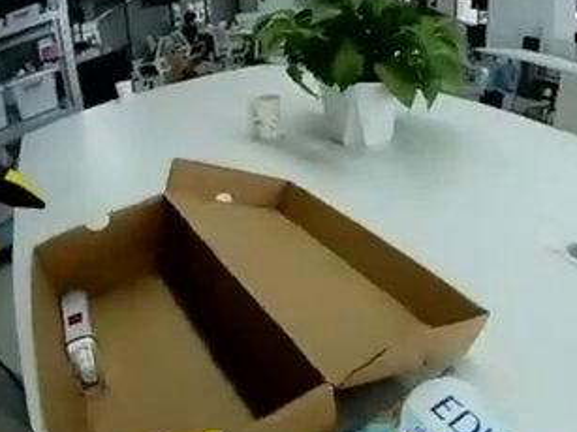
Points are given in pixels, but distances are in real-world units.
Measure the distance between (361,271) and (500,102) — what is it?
389.3 cm

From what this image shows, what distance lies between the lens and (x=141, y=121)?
106.4 centimetres

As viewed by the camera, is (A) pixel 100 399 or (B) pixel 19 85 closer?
(A) pixel 100 399

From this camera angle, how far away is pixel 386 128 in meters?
0.74

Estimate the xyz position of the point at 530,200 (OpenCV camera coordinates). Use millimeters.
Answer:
(368, -32, 525)

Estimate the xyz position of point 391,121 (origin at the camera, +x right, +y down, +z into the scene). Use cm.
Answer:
(19.8, -18.7, 73.9)

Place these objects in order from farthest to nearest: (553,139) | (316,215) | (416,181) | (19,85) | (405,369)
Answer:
(19,85), (553,139), (416,181), (316,215), (405,369)

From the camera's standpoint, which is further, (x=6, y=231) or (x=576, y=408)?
(x=6, y=231)

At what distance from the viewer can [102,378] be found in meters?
0.29

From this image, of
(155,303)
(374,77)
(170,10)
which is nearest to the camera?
(155,303)

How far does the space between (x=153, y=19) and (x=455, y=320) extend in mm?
6616

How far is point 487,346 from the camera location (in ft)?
0.98

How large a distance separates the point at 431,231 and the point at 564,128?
2970 mm

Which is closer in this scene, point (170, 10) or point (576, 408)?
point (576, 408)

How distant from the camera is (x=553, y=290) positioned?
35.0cm

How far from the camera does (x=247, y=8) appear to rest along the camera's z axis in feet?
19.93

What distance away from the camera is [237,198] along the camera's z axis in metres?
0.47

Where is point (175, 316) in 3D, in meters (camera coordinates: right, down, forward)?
(-0.109, 0.095, 0.361)

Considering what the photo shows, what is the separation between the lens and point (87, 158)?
2.702 feet

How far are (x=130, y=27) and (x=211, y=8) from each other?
4.461 feet

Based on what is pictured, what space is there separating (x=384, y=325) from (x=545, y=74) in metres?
4.39

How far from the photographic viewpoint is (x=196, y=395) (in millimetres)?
281

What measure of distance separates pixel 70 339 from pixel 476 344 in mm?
360
